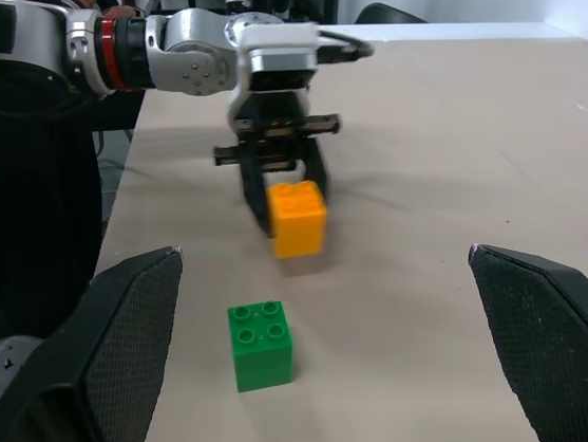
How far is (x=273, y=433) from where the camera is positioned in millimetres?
206

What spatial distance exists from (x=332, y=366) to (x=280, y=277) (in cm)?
7.2

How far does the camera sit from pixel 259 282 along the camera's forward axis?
0.280 m

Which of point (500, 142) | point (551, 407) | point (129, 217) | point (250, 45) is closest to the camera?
point (551, 407)

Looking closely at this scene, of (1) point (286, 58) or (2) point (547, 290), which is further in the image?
(1) point (286, 58)

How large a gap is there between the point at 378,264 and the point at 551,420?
0.226m

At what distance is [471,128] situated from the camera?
474mm

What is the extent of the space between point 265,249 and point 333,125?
104mm

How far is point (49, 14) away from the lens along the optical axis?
0.302 metres

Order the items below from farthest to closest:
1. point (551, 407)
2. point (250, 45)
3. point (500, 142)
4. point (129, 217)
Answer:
point (500, 142)
point (129, 217)
point (250, 45)
point (551, 407)

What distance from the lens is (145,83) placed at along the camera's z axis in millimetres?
328

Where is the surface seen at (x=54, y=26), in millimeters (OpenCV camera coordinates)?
(-179, -145, 303)

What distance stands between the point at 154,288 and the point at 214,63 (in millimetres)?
266

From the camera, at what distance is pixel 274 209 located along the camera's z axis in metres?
0.267

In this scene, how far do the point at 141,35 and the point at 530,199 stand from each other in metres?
0.354

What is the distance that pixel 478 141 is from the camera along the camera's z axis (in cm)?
45.3

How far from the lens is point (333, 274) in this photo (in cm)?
29.0

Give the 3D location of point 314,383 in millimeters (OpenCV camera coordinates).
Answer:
(11, 88, 227)

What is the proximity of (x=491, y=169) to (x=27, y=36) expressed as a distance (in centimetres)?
40.9

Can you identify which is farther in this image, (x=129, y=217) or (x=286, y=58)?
(x=129, y=217)

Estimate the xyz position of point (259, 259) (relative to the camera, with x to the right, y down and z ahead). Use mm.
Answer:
(-25, 27, 297)

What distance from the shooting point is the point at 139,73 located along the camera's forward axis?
0.321 m

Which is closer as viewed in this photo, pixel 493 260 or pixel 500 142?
pixel 493 260
